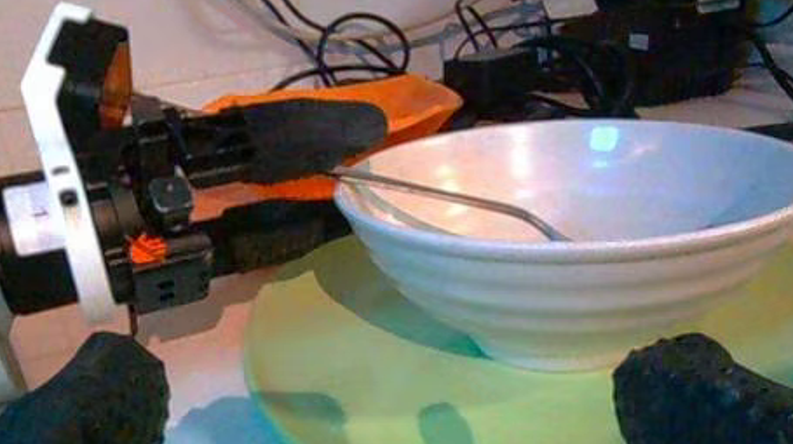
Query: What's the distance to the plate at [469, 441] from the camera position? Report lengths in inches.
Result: Approx. 7.8 inches.
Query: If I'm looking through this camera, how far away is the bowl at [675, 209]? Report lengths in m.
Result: Approx. 0.260 meters.
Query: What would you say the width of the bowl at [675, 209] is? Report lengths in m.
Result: Approx. 0.117 meters.
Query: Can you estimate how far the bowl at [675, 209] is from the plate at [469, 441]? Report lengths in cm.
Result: Approx. 13.0 centimeters.
